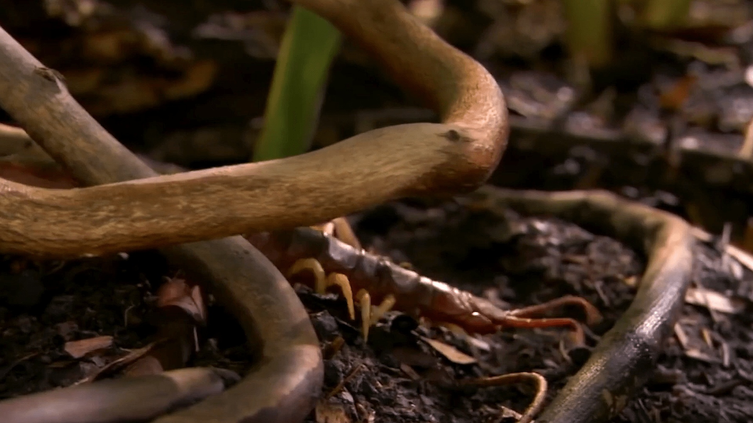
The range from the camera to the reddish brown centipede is 37.4 centimeters.
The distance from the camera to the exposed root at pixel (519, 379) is 37.6 centimeters.
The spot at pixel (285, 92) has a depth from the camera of 48.3 centimeters.
